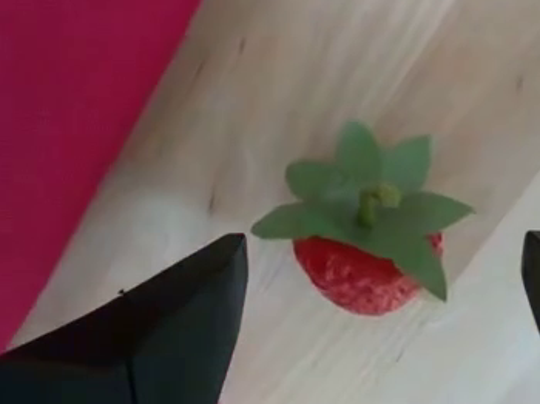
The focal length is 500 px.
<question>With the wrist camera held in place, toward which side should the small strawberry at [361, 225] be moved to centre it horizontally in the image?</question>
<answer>left</answer>
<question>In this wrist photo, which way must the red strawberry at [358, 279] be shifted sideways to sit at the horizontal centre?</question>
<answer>left</answer>
